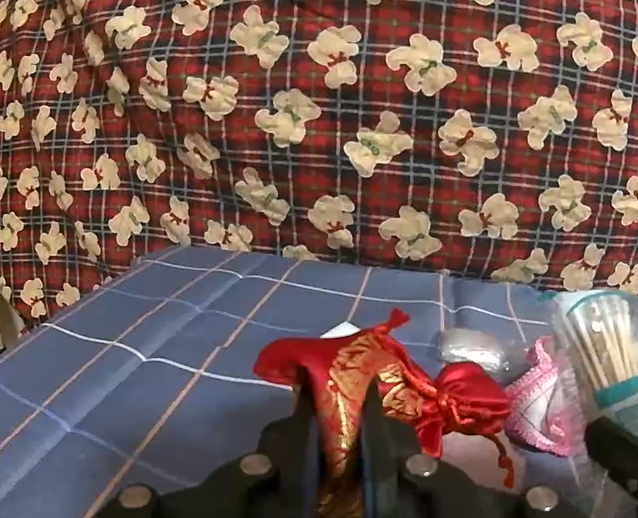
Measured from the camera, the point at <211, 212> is 53.8 cm away.
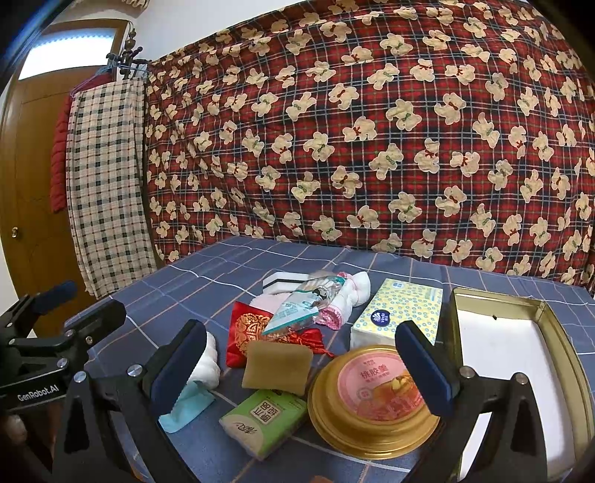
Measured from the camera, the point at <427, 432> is 11.5 cm away.
